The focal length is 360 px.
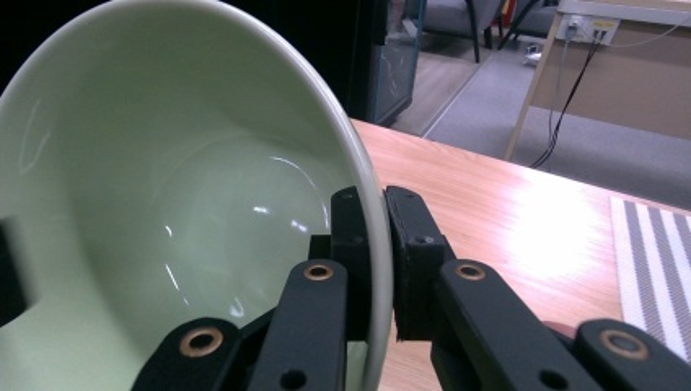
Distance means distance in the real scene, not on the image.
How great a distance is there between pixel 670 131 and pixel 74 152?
1706 millimetres

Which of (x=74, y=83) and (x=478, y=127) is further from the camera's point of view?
(x=478, y=127)

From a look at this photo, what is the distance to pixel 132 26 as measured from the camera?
84 mm

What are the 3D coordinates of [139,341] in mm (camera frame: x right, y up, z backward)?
(-65, -47, -112)

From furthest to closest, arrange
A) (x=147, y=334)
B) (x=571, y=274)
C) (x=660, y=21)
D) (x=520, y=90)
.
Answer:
(x=520, y=90), (x=660, y=21), (x=571, y=274), (x=147, y=334)

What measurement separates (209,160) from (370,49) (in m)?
1.33

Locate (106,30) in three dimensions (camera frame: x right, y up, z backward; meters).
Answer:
(-0.057, 0.039, -0.084)

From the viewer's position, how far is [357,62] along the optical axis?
1358 millimetres

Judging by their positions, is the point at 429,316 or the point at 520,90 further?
the point at 520,90

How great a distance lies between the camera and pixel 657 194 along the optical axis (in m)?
1.56

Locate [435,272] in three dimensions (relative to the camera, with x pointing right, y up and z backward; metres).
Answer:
(0.018, -0.016, -0.071)

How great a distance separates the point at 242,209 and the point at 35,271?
0.192 ft

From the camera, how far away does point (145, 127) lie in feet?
0.35

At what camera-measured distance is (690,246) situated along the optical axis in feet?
1.13

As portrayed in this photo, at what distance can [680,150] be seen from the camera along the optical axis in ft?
6.17

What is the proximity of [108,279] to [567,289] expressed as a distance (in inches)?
12.95

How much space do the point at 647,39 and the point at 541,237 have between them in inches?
49.46

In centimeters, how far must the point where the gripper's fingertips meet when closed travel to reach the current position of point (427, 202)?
28.5

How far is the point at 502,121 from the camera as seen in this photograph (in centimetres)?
203.7

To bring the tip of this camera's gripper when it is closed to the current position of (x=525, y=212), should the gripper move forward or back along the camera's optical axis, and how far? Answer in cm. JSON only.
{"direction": "forward", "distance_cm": 26.6}

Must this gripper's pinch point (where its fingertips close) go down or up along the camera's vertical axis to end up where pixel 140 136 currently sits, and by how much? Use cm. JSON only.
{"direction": "up", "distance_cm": 2.4}

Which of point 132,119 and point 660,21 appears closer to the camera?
point 132,119

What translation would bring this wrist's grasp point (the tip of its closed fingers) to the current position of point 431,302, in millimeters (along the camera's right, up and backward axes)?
(9, -15, 40)

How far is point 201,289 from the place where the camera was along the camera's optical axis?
0.12 m

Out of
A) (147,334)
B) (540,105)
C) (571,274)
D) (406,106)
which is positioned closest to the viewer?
(147,334)

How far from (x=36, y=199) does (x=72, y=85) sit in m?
0.03

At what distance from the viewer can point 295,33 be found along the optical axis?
1247 mm
